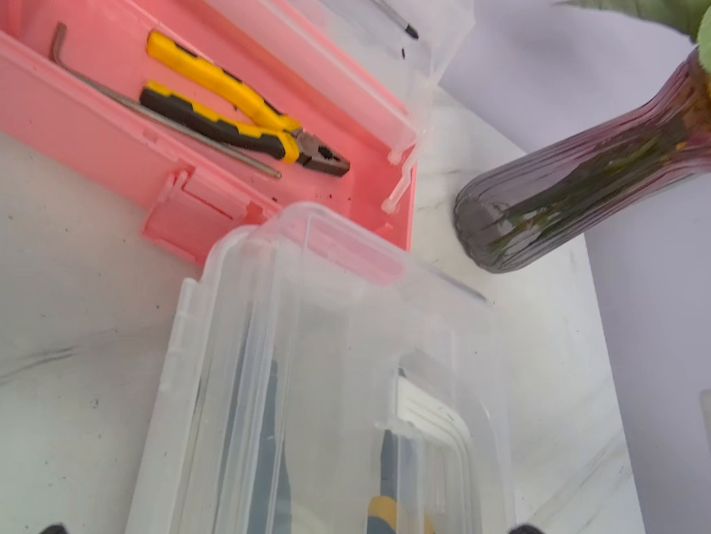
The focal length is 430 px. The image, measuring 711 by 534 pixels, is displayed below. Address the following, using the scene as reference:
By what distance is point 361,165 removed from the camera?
40.1 cm

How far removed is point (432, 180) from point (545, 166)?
0.364 ft

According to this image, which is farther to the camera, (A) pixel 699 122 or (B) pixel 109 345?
(A) pixel 699 122

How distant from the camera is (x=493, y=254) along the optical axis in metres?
0.490

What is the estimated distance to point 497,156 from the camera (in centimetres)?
63.8

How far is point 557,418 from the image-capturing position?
0.514 metres

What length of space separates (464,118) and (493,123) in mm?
69

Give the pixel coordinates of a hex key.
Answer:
(103, 90)

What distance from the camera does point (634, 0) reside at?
36.9cm

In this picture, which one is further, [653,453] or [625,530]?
[653,453]

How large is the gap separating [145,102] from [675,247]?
74.1 cm

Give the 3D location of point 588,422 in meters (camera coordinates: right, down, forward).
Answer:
(0.280, 0.180, 0.559)

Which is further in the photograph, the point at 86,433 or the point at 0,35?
the point at 86,433

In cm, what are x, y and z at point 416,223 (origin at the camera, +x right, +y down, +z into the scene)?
(5.8, -4.0, 45.7)

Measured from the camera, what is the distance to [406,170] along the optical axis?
0.345 meters

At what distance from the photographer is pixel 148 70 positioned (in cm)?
30.0

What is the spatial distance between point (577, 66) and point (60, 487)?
2.168 feet

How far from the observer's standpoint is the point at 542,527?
1.404ft
